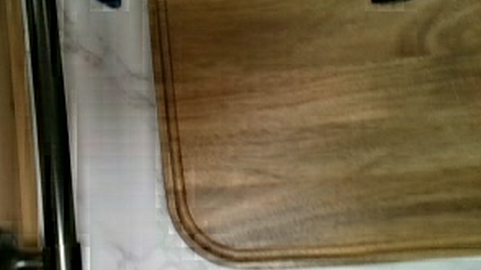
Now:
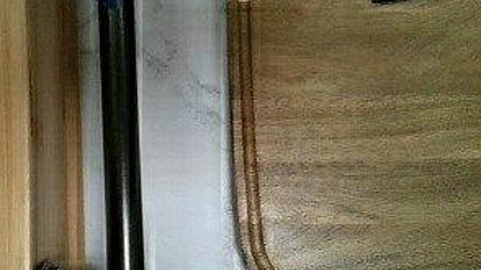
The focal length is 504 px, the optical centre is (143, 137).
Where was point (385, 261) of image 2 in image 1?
[289, 213]
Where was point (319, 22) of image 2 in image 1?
[226, 13]
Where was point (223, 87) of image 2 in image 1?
[150, 75]
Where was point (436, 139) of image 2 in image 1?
[328, 106]
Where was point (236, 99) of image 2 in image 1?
[159, 83]
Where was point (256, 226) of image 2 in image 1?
[180, 191]
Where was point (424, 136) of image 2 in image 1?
[318, 104]
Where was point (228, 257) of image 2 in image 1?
[161, 221]
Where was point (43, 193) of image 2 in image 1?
out of view
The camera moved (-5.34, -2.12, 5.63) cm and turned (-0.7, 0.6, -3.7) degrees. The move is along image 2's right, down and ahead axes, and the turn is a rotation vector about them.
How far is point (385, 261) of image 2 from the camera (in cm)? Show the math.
Same point in image 1: (289, 213)
Lens distortion: small
Corrected for the turn = (289, 213) rotated by (0.7, -0.6, 3.7) degrees = (278, 216)
Shift in x = 278 - 385 = -107 px
Pixels from centre = 278 - 143 = 135 px
Depth = (focal length · move right - pixels from centre · move ahead) / shift = (504 · (-5.34) - 135 · 5.63) / (-107) = (-2691.36 - 760.05) / (-107) = -3451.41 / (-107) = 32.3 cm
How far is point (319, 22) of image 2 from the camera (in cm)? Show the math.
Same point in image 1: (226, 13)
Lens distortion: small
Corrected for the turn = (226, 13) rotated by (0.7, -0.6, 3.7) degrees = (229, 12)
Shift in x = 229 - 319 = -90 px
Pixels from centre = 229 - 143 = 86 px
Depth = (focal length · move right - pixels from centre · move ahead) / shift = (504 · (-5.34) - 86 · 5.63) / (-90) = (-2691.36 - 484.18) / (-90) = -3175.54 / (-90) = 35.3 cm
